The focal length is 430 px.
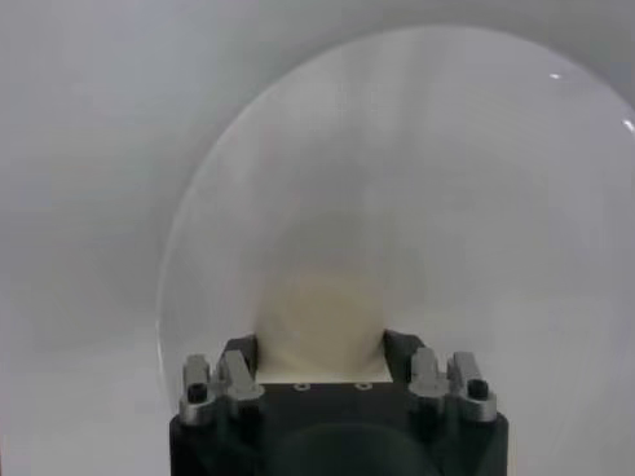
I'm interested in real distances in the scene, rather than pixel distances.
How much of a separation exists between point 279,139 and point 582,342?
0.727ft

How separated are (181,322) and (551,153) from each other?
22.9 centimetres

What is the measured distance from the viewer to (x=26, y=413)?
235mm

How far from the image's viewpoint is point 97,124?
23.2 cm

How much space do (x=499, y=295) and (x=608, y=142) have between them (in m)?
0.104

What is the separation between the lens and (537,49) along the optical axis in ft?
0.746

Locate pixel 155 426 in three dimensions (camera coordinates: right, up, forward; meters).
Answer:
(-0.095, -0.110, 0.244)

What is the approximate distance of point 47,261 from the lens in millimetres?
232

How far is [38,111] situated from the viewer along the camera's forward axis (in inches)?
8.96

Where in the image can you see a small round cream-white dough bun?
[321,321]

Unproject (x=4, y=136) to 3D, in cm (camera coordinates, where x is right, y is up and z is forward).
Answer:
(-17.1, 5.5, 22.6)

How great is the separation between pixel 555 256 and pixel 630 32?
0.146 metres

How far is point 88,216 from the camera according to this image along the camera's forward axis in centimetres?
23.4

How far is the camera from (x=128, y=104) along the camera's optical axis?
0.766 ft

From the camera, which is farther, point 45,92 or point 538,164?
point 538,164

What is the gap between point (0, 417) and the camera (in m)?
0.233

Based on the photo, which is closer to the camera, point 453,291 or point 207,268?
point 207,268
